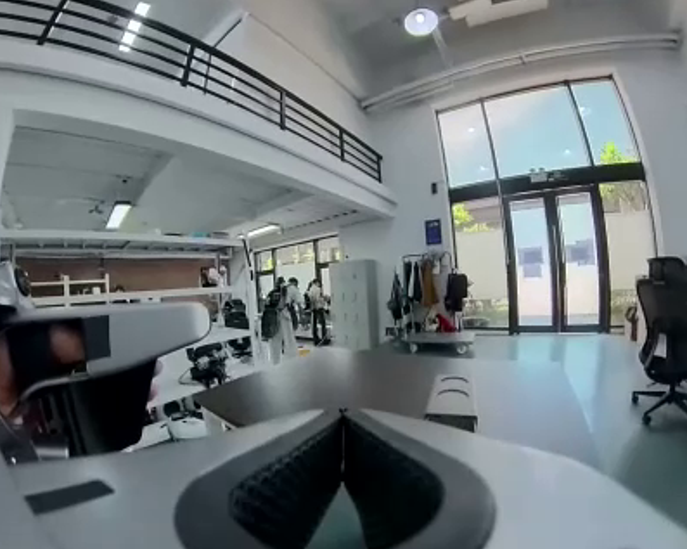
From where this photo was taken, how far away is the surface at column 551, row 80 (feet)? Leave out the unit.
11.2
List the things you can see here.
I can see gripper fingers, a dark tabletop, a black office chair, a rack of clothes, lockers, glass doors, a balcony railing, ceiling lights and some people.
does the camera sit more than 30 feet from the surface at column 334, row 132
no
Along the viewing direction, how far away is the box at column 450, row 395 (feet)? Leave out the unit.
2.2
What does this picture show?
It shows a wide-angle view from a gripper inside a bright, high-ceilinged workspace with a balcony, tall glass doors and a few people in the background.
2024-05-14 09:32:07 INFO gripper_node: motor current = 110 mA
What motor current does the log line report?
The log line reports a motor current of 110 mA.
